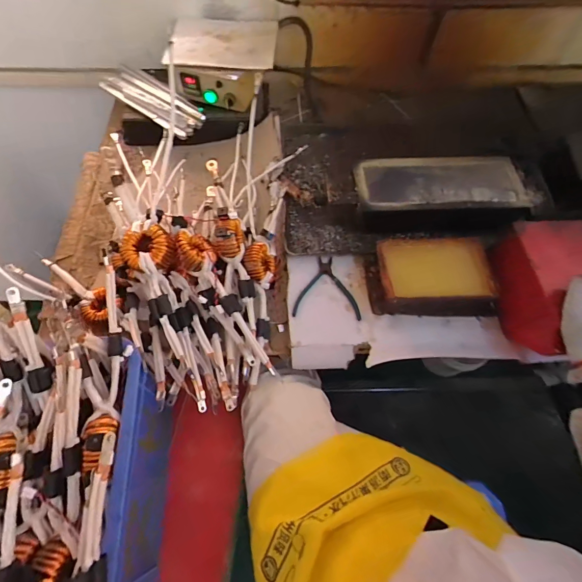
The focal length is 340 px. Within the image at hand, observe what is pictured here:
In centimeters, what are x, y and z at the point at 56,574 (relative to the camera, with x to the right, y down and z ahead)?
(-25.7, 31.1, 37.3)

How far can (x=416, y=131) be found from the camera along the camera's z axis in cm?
122.1

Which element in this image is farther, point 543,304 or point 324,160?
point 324,160

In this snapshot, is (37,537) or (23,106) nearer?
(37,537)

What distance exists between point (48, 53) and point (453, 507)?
4.658 ft

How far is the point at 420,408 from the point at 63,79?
1618mm

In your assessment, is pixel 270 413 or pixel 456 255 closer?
pixel 270 413

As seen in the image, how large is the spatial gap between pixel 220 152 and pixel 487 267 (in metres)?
0.647

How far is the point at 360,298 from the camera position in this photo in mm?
657

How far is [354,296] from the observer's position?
26.05 inches

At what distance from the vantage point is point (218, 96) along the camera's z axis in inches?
32.38

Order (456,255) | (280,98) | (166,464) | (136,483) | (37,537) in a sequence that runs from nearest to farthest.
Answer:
(37,537) < (136,483) < (166,464) < (456,255) < (280,98)

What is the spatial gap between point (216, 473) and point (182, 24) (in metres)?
1.044

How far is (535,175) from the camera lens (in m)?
0.688

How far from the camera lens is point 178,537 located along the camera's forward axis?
550mm

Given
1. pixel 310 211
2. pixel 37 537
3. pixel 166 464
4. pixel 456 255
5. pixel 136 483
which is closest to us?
pixel 37 537

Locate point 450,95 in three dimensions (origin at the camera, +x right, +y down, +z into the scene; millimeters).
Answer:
(495, -606, 1056)

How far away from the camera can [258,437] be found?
0.545 m

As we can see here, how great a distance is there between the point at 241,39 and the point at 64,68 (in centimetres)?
54.9

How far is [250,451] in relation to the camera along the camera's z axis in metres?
0.546

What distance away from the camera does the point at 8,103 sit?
102.4 centimetres

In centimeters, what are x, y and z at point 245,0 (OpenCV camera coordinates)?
(-10.9, -69.5, 81.6)

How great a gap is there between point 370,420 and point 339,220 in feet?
3.288
